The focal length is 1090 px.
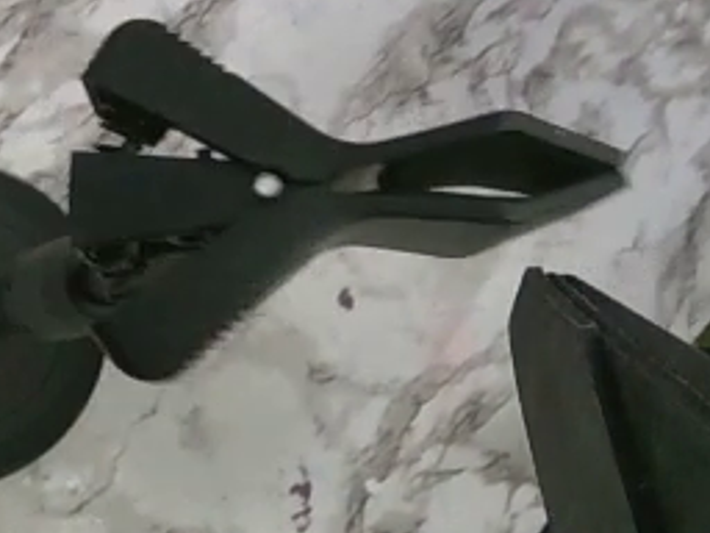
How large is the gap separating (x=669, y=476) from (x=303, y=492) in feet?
1.140

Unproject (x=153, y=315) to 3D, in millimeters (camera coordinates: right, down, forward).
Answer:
(-27, 6, 147)

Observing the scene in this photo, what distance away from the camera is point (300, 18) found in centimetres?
46.3

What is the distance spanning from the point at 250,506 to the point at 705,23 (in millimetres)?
380

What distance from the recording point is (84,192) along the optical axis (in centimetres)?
15.8

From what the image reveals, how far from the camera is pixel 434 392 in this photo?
48.0cm

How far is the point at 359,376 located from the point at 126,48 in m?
0.317

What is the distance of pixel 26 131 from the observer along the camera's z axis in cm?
38.9

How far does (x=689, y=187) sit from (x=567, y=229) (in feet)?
0.311

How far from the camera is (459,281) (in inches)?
19.50

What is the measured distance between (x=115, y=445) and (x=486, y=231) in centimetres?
26.2

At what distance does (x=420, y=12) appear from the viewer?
50.2 centimetres

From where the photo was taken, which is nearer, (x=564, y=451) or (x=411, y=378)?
(x=564, y=451)

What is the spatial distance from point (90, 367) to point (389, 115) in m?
0.179

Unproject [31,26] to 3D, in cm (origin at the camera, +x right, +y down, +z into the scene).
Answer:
(-12.2, -9.0, 39.4)

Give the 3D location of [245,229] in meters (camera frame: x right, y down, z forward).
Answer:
(-0.015, -0.005, 0.150)

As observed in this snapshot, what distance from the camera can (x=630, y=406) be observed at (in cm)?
11.2

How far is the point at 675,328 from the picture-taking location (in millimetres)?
570

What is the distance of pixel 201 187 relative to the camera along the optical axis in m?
0.155
